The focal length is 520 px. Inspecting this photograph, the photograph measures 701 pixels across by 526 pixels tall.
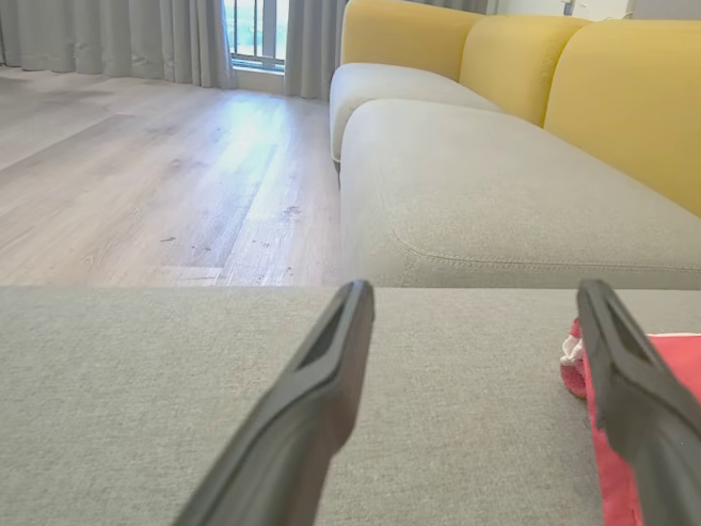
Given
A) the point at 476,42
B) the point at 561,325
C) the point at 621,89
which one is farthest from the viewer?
the point at 476,42

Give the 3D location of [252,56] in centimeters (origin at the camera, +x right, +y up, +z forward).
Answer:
(-62.8, 136.7, 363.7)

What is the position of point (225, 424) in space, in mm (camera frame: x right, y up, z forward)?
(-56, -75, 263)

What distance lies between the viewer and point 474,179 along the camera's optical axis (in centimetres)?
75.2

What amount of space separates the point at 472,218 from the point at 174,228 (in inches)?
38.85

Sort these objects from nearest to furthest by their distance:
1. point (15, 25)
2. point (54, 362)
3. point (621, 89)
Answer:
point (54, 362) → point (621, 89) → point (15, 25)

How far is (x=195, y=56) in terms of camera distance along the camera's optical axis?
11.419 feet

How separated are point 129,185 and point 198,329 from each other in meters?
1.50

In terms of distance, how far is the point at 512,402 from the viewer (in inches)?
10.76

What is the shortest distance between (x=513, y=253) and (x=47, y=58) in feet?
11.96

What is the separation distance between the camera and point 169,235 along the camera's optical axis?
140.5 centimetres

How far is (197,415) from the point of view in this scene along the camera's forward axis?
27.0cm

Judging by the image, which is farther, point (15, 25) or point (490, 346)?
point (15, 25)

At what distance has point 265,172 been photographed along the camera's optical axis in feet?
6.41

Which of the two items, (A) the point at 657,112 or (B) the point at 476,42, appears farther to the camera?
(B) the point at 476,42

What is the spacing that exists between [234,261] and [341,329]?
1.22 m

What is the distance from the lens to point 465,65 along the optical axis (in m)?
2.50

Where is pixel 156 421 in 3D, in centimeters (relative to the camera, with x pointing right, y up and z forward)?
(-8.7, -7.3, 26.6)

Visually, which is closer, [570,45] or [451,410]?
[451,410]

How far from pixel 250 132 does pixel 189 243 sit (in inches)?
49.09

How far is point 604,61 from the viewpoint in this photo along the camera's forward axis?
1.21 meters

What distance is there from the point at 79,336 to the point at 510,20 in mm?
2100

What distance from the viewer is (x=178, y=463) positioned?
0.793 ft
